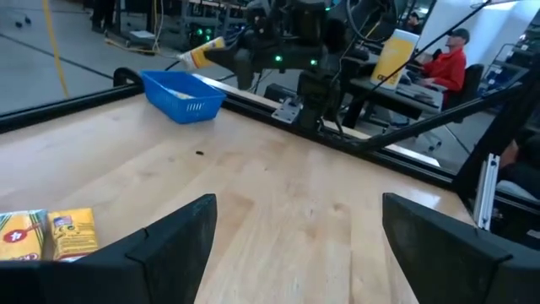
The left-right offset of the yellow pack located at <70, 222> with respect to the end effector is 19.6 centimetres left.
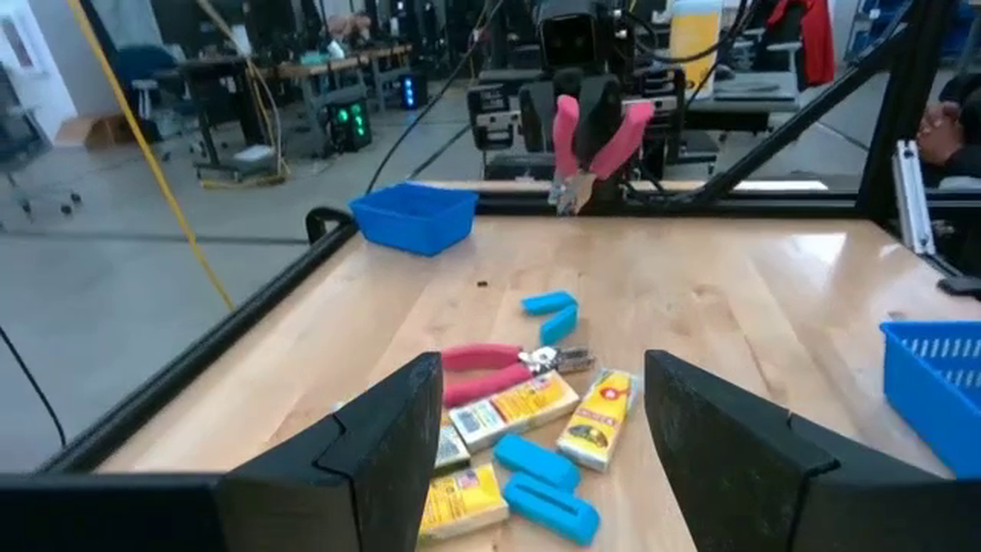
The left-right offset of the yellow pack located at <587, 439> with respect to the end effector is 5.1 centimetres right.
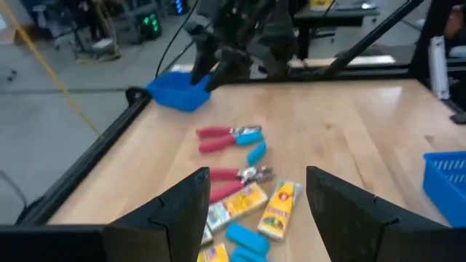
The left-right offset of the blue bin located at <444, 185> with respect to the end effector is 24.9 centimetres right.
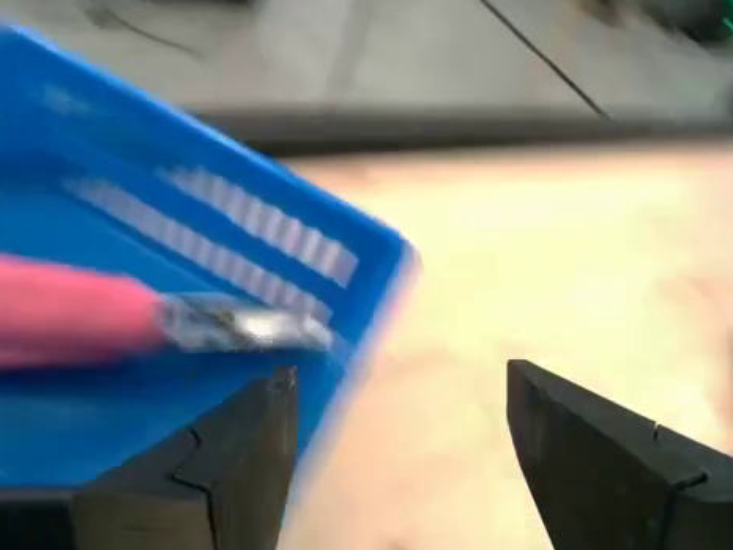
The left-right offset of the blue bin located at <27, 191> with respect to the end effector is 13.1 centimetres left.
